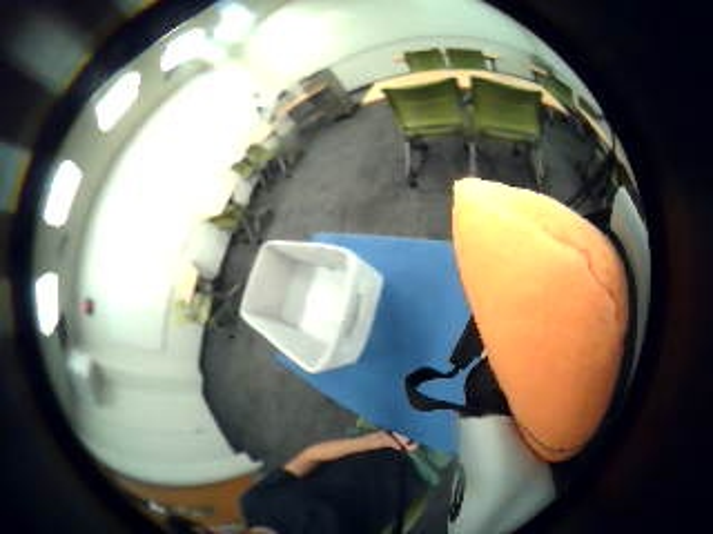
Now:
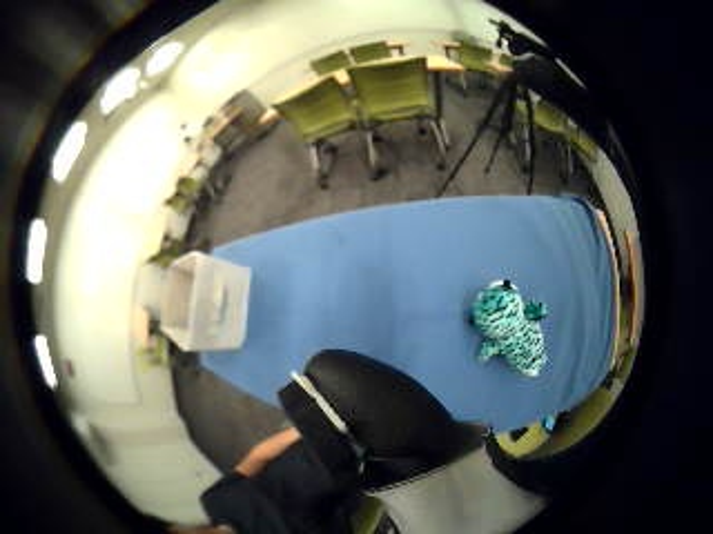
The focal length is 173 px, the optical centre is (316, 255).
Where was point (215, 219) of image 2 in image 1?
[282, 192]
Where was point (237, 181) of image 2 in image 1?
[310, 158]
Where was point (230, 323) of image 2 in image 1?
[356, 339]
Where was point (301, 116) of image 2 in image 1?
[407, 109]
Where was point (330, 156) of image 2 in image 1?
[420, 154]
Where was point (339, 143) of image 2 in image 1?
[431, 142]
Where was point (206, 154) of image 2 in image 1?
[279, 126]
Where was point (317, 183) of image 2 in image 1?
[407, 181]
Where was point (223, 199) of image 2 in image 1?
[293, 173]
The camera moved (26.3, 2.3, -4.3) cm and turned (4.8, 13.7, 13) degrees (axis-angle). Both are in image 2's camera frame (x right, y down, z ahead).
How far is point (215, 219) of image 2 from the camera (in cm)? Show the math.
In image 1: (282, 192)
Lens distortion: too large to triangulate
Depth: about 227.2 cm
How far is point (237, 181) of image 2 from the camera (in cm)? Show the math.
In image 1: (310, 158)
Lens distortion: too large to triangulate
Depth: about 230.4 cm
